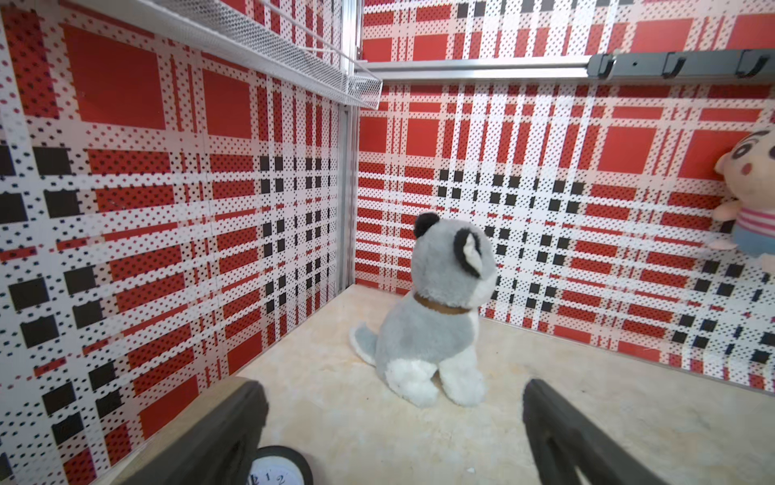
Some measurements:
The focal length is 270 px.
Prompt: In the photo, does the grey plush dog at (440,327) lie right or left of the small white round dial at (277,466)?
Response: right

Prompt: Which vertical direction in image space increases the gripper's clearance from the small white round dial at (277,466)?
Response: up

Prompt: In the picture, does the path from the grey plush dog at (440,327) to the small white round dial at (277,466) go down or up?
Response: down

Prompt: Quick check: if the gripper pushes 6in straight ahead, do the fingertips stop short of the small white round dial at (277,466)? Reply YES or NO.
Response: NO

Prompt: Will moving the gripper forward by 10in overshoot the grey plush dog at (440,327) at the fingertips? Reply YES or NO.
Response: YES

